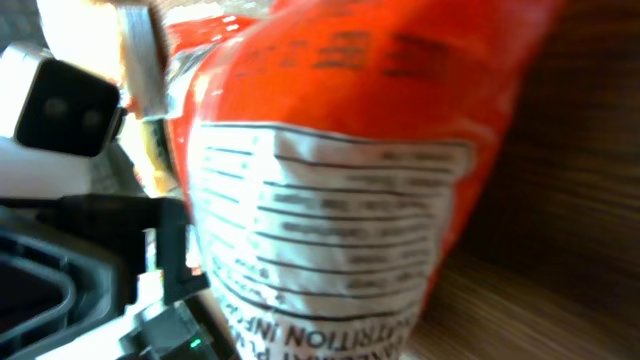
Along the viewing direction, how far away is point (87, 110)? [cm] 16 centimetres.
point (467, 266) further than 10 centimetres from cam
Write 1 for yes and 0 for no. 0
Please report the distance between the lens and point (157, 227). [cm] 20 centimetres.
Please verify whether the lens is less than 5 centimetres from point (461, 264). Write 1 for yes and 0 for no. 0
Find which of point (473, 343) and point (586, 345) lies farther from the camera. Point (473, 343).
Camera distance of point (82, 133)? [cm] 16 centimetres.
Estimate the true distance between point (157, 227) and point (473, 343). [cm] 18 centimetres.
